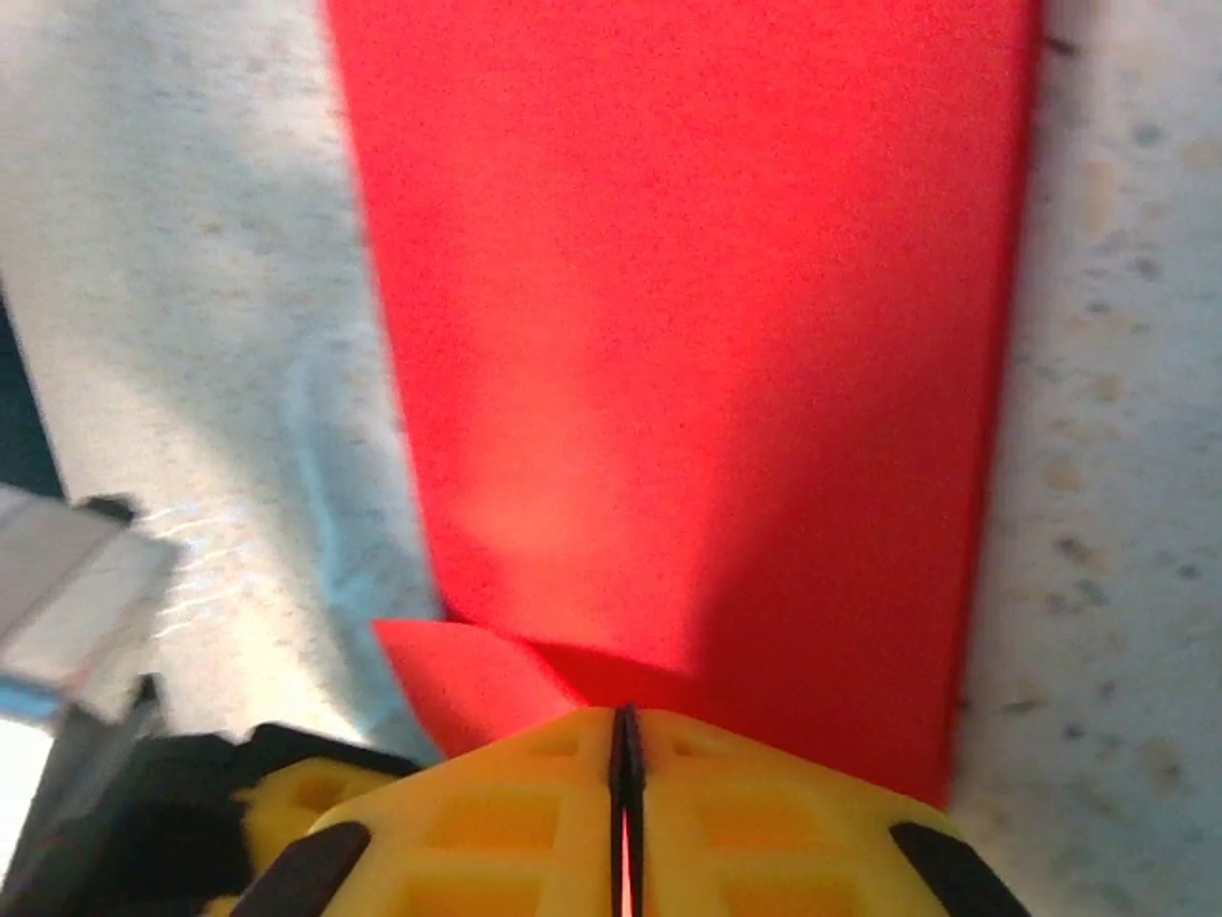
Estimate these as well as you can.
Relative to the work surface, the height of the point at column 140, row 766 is 5 centimetres.
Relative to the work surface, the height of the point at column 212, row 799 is 5 centimetres.
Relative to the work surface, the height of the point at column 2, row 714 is 7 centimetres.
